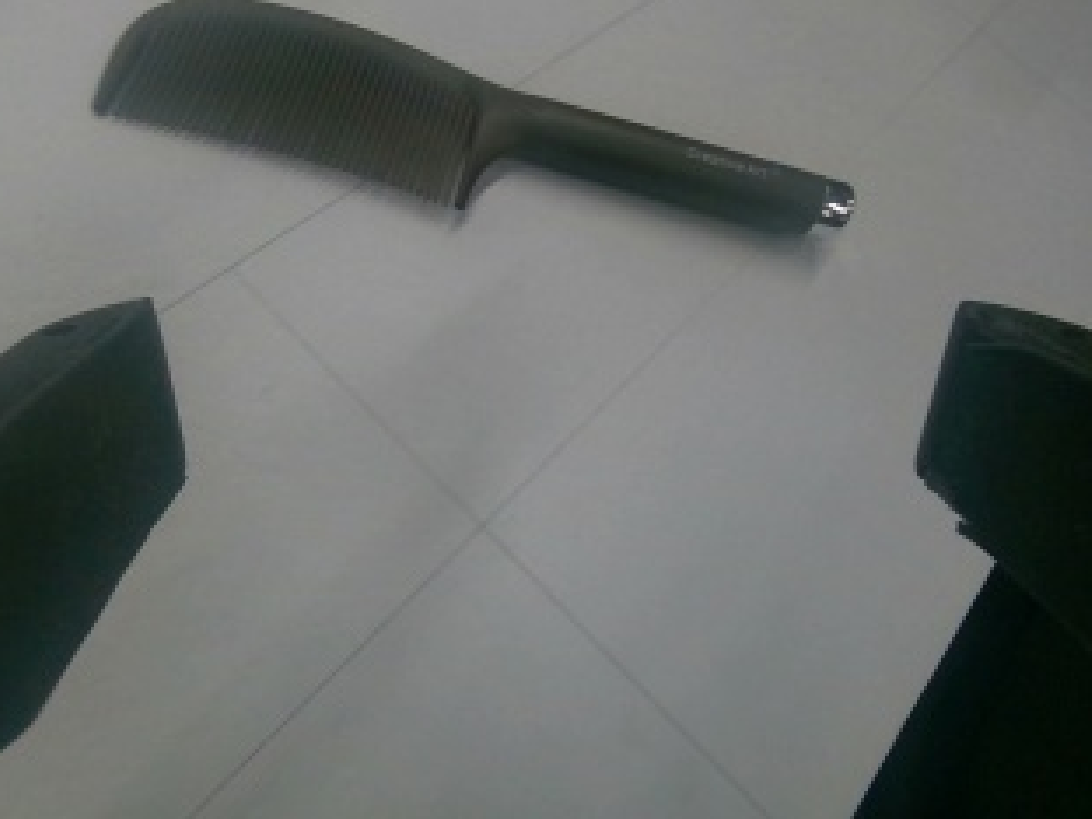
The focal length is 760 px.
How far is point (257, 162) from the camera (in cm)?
21.2
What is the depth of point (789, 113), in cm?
26.6
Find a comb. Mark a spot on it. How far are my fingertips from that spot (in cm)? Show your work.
Where the fingertips would meet: pixel (534, 366), depth ≈ 10.8 cm
Comb: pixel (460, 113), depth ≈ 22.2 cm
Forward = object depth - fingertip depth = 22.2 - 10.8 = 11.4 cm
Right of the fingertips ≈ -1.7 cm
Down from the fingertips ≈ -7.9 cm
Total distance = √(forward² + right² + down²) = √(11.4² + (-1.7)² + (-7.9)²) = 14.0 cm
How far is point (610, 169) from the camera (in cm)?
22.4
